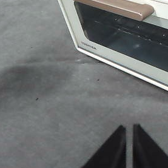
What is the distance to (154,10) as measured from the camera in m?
0.356

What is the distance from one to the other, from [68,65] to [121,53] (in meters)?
0.143

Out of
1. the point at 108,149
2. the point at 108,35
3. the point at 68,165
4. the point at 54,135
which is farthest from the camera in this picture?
the point at 108,35

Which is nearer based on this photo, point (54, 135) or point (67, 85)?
point (54, 135)

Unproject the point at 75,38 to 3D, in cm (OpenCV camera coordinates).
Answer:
(-1.7, -9.6, 58.3)

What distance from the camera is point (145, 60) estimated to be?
462 millimetres

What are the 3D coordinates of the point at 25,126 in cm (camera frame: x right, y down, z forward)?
(-10.2, 7.6, 51.5)

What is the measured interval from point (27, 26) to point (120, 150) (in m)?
0.691

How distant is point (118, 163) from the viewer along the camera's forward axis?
0.092m

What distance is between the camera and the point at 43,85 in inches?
22.68

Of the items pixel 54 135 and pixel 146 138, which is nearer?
pixel 146 138

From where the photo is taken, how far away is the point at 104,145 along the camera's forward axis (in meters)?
0.102

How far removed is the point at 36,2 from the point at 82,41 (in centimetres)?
32.6

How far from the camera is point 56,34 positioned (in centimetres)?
68.9

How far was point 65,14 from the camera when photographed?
0.546 m

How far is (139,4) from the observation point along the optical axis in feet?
1.195

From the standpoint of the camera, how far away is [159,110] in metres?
0.458

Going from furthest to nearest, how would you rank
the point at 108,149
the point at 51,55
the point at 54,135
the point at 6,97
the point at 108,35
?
the point at 51,55 > the point at 6,97 > the point at 108,35 > the point at 54,135 > the point at 108,149

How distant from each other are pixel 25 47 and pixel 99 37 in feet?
0.724

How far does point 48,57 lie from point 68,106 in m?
0.162

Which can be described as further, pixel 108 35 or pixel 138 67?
pixel 108 35

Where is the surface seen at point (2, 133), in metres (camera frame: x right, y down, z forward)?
(-0.141, 0.086, 0.518)

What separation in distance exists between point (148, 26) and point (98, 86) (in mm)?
172
